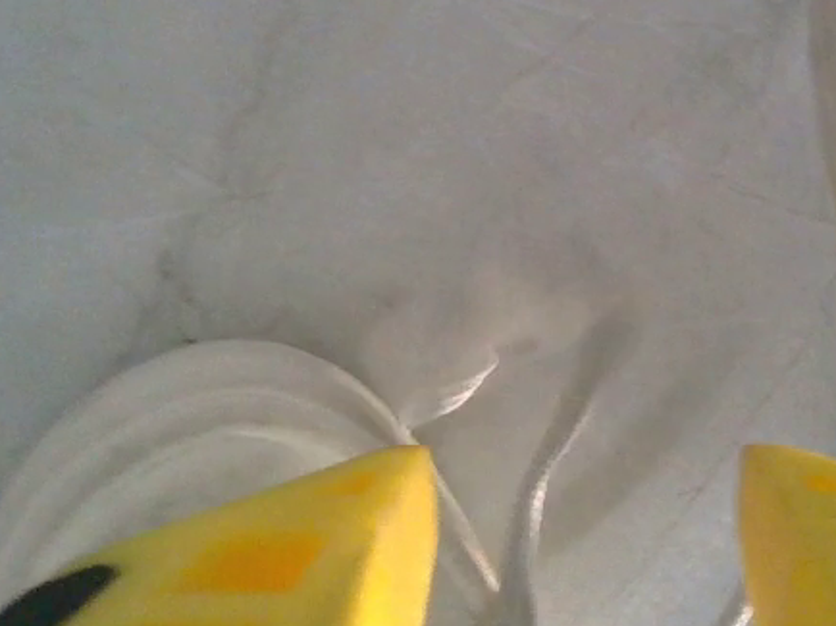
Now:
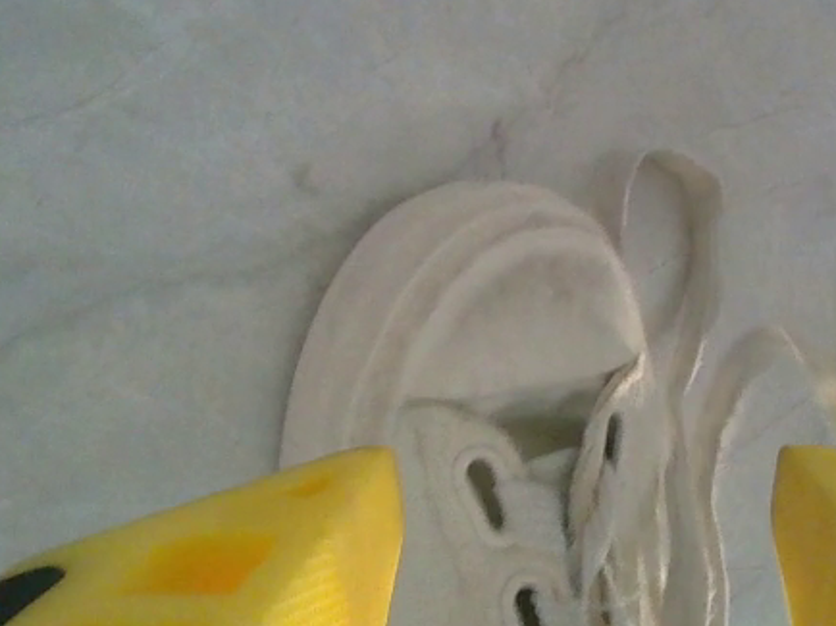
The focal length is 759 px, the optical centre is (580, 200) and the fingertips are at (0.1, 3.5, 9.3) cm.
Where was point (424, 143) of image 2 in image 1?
[66, 339]
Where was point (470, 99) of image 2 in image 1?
[107, 247]
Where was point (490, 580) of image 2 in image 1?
out of view
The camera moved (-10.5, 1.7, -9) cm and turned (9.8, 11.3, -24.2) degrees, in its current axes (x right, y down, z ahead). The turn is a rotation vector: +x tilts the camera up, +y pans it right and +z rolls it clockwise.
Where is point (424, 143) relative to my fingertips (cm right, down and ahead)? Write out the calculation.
In image 1: (66, 339)
Lens distortion: small
Without the rotation = (66, 339) rotated by (-9.8, -11.3, 24.2) degrees = (-249, 202)
Disparity in x = -249 - 424 = -673 px
Pixels from centre = -249 - 580 = -829 px
Depth = (focal length * move right - pixels from centre * move ahead) / disparity = (759 * (-10.5) - (-829) * (-9)) / (-673) = (-7969.5 - 7461) / (-673) = -15430.5 / (-673) = 22.9 cm
Right of the camera = (x - centre x) * depth / focal length = (424 - 580) * 22.9 / 759 = -4.7 cm
Down from the camera = (y - centre y) * depth / focal length = (143 - 200) * 22.9 / 759 = -1.7 cm
From the fingertips = (right, down, depth) - fingertips = (-4.7, -1.7, 22.9) - (0.1, 3.5, 9.3) = (-4.8, -5.2, 13.6) cm
Would closing now pinch that exact spot? no
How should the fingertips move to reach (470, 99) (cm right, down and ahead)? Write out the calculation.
In image 1: (107, 247)
Lens distortion: small
Without the rotation = (107, 247) rotated by (-9.8, -11.3, 24.2) degrees = (-133, 126)
Disparity in x = -133 - 470 = -603 px
Pixels from centre = -133 - 580 = -713 px
Depth = (focal length * move right - pixels from centre * move ahead) / disparity = (759 * (-10.5) - (-713) * (-9)) / (-603) = (-7969.5 - 6417) / (-603) = -14386.5 / (-603) = 23.9 cm
Right of the camera = (x - centre x) * depth / focal length = (470 - 580) * 23.9 / 759 = -3.5 cm
Down from the camera = (y - centre y) * depth / focal length = (99 - 200) * 23.9 / 759 = -3.2 cm
From the fingertips = (right, down, depth) - fingertips = (-3.5, -3.2, 23.9) - (0.1, 3.5, 9.3) = (-3.6, -6.7, 14.6) cm
Would closing now pinch that exact spot? no
